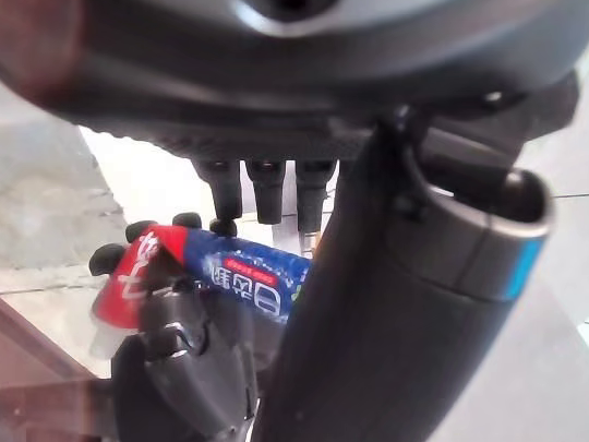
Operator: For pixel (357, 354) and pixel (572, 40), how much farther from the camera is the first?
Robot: ~0.9 in.
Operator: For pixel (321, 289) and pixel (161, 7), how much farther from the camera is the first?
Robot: ~1.0 in.
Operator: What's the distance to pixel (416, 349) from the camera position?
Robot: ~2.4 in.
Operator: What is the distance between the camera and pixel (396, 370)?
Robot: ~2.5 in.
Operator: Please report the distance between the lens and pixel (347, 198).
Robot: ~2.6 in.
